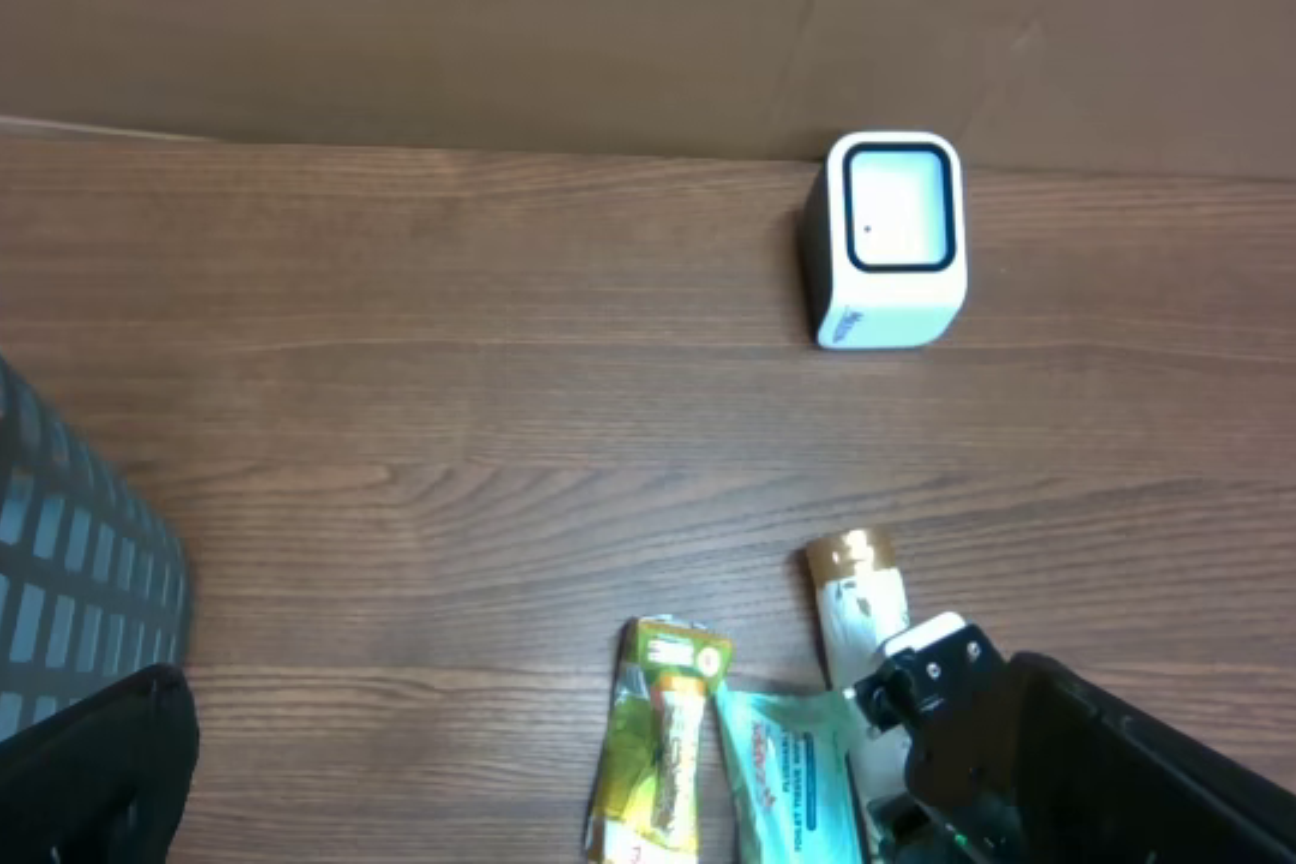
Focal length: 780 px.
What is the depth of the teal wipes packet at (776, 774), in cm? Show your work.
True span ≈ 6.0 cm
Endpoints: (731, 778), (846, 770)
Apparent span = √((846 − 731)² + (778 − 770)²) = 115 px
Distance = focal length × true span ÷ apparent span = 780 × 6.0 ÷ 115 = 40.7 cm
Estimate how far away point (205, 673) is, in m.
0.443
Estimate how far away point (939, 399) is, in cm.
53.3
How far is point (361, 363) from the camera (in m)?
0.518
